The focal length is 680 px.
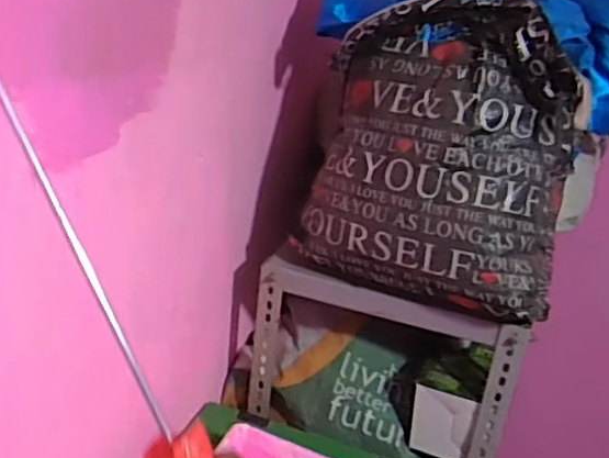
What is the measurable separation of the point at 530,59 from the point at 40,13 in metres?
0.597

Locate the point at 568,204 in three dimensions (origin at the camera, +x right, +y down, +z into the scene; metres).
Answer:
(0.510, -0.047, 1.334)

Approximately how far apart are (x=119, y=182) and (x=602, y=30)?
0.660 meters

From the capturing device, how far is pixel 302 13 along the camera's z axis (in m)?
1.139

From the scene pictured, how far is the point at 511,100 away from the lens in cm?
88.2

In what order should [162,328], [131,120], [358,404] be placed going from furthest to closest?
[358,404], [162,328], [131,120]

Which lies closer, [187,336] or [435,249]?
[435,249]

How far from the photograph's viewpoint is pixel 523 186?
2.914 ft

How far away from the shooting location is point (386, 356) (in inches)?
45.30

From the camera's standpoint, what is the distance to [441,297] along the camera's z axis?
3.086 ft

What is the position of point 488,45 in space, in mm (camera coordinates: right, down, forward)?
(239, -238, 888)

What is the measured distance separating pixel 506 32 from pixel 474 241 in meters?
0.272

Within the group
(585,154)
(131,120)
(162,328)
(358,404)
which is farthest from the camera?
(585,154)

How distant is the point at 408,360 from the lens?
1.152 meters

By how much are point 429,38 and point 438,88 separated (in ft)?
0.322

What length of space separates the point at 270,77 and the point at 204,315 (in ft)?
1.295

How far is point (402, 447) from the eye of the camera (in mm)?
1093

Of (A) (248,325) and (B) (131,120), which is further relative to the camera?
(A) (248,325)

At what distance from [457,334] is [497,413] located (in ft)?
0.421

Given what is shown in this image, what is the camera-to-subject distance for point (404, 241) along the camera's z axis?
916 mm

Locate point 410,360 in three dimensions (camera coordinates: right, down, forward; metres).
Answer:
(0.177, 0.220, 1.153)

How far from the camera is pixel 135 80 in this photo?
72.2cm

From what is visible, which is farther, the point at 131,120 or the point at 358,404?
the point at 358,404
